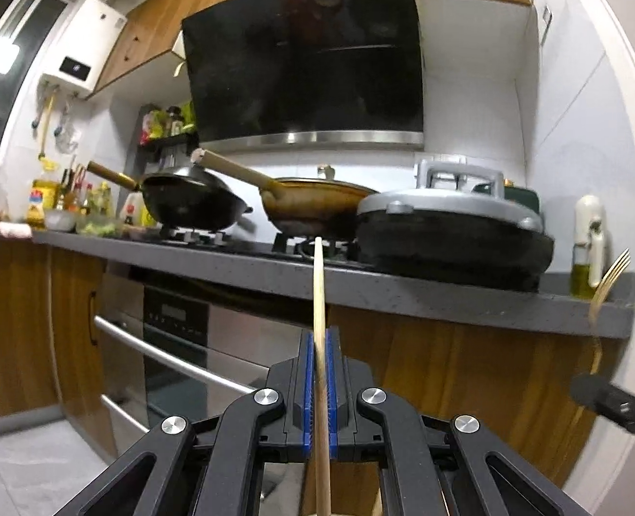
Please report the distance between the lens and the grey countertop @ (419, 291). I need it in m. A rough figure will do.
About 0.33 metres
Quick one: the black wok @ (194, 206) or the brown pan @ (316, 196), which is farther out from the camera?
The black wok
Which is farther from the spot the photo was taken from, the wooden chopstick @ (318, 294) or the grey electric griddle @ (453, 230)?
The grey electric griddle
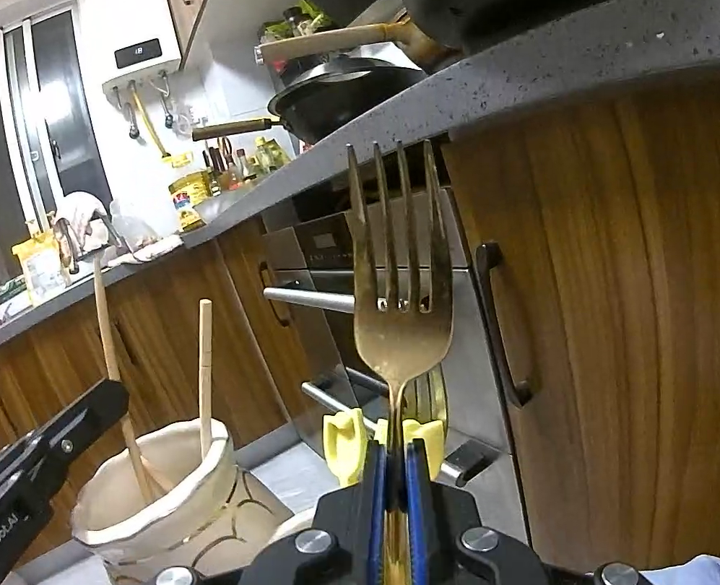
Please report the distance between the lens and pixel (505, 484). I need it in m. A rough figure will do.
About 0.46 metres
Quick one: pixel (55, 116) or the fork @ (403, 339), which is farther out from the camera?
Pixel (55, 116)
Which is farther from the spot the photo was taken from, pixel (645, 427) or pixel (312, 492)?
Pixel (312, 492)
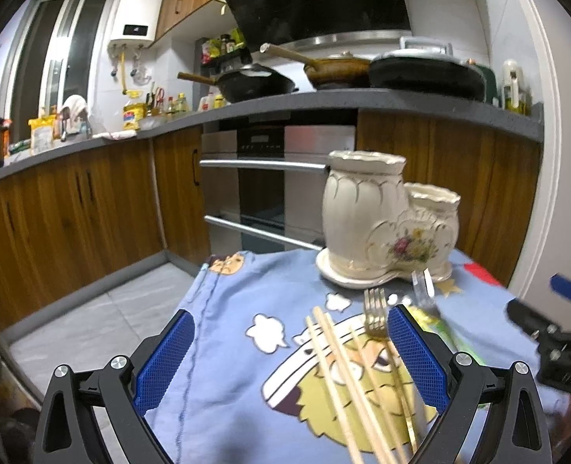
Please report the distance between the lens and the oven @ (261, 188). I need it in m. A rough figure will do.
About 0.72 metres
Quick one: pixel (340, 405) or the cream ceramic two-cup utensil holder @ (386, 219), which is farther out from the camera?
The cream ceramic two-cup utensil holder @ (386, 219)
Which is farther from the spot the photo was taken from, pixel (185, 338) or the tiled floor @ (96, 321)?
The tiled floor @ (96, 321)
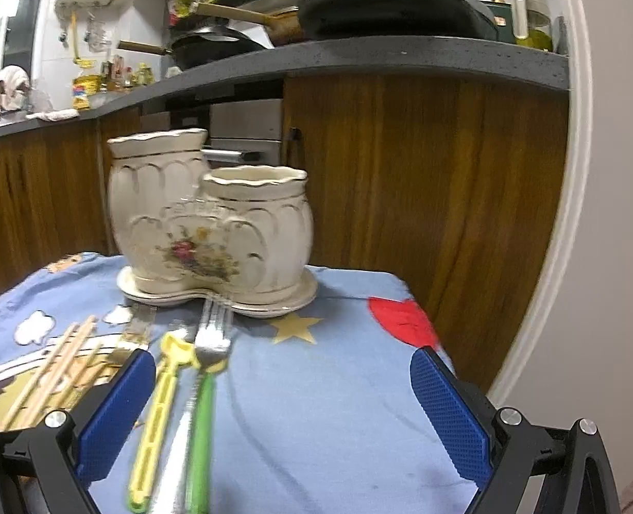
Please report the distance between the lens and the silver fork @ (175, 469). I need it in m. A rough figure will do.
About 0.12 metres
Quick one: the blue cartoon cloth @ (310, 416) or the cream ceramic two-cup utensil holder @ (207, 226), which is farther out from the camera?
The cream ceramic two-cup utensil holder
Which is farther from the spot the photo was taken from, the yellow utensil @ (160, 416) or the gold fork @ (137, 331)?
The gold fork
